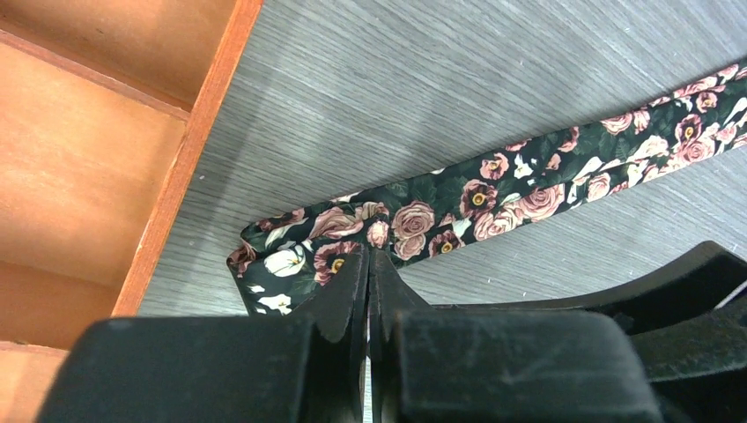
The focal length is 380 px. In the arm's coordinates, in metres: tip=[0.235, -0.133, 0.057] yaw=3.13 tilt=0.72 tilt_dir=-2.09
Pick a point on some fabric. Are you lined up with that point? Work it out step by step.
Fabric: pixel (421, 216)
Where the gripper would land if lowered straight down: (349, 243)
Error right in the picture ≈ 0.042 m
Error up in the picture ≈ 0.004 m
Picture right, in the arm's axes = (cos(yaw), sin(yaw)) = (cos(3.13), sin(3.13)) = (-1.000, 0.012)
Picture up, in the arm's axes = (-sin(yaw), cos(yaw)) = (-0.012, -1.000)
Move = error right * picture right + error up * picture up = 0.042 * (-1.000, 0.012) + 0.004 * (-0.012, -1.000) = (-0.042, -0.003) m
Goal = tip + move = (0.235, -0.133) + (-0.042, -0.003) = (0.193, -0.136) m
Distance to move = sqrt((-0.042)^2 + (-0.003)^2) = 0.042 m
Lined up (within 0.02 m)? 0.042 >= 0.02, so no
